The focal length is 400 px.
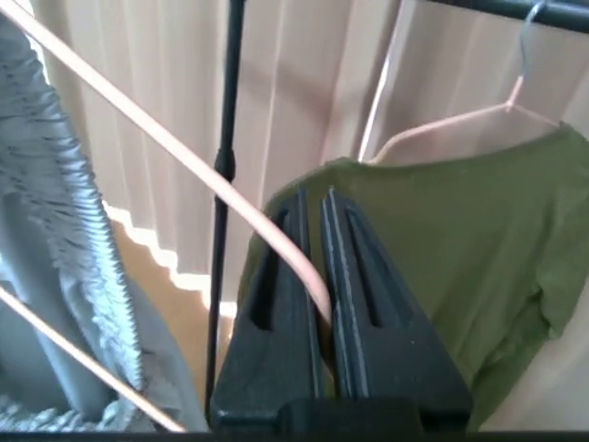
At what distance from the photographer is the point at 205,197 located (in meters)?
1.03

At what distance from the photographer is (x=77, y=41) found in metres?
0.98

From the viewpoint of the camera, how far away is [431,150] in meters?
0.64

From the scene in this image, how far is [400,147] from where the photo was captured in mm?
660

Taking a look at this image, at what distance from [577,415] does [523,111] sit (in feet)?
2.02

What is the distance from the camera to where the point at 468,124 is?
0.59 m

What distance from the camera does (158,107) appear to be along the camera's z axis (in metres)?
0.94

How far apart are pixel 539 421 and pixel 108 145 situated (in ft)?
4.25

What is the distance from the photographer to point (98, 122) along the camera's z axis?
1.11 metres

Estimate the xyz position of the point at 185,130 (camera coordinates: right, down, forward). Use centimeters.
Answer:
(-26.0, -21.5, 93.5)

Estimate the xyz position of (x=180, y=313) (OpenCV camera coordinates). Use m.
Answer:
(-0.355, 0.290, 1.221)

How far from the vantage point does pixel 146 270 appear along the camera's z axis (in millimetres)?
1291

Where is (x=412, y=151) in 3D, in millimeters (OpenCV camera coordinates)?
(194, -114, 653)

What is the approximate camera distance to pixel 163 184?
1084 mm
